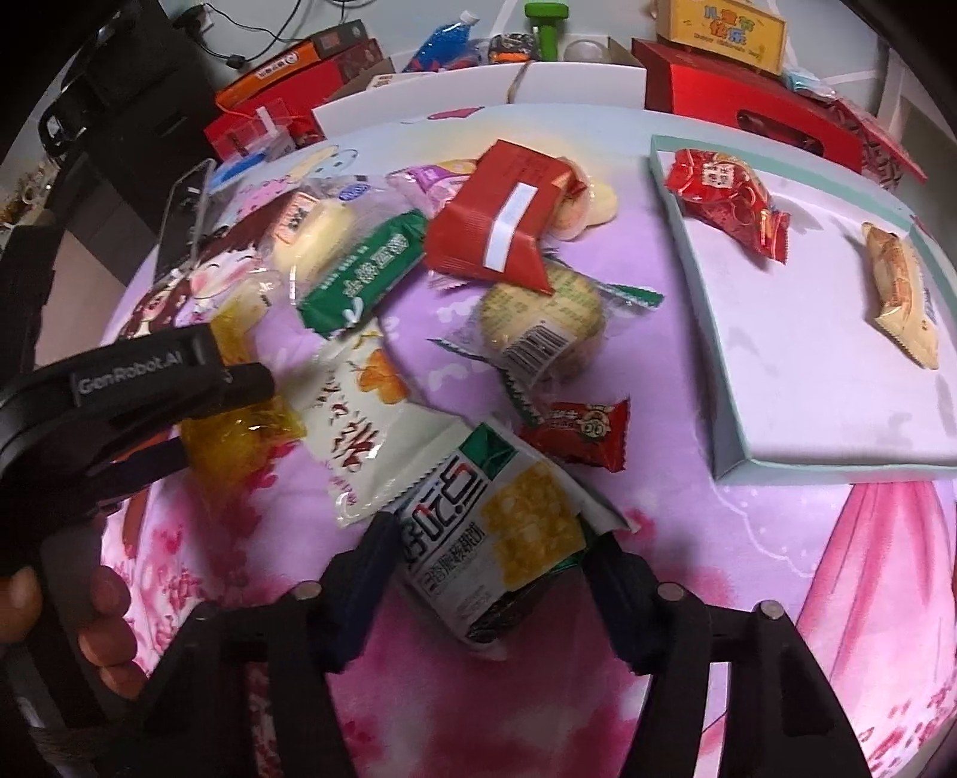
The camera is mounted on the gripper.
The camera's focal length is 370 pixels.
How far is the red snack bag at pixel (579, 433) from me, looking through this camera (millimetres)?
122 mm.
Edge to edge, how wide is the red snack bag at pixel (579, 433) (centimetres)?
2.1 cm.
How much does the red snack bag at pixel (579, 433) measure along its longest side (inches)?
1.3 in.
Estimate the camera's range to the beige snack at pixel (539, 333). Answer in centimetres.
13.4 cm.
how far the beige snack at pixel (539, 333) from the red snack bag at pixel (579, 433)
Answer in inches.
1.6 in.
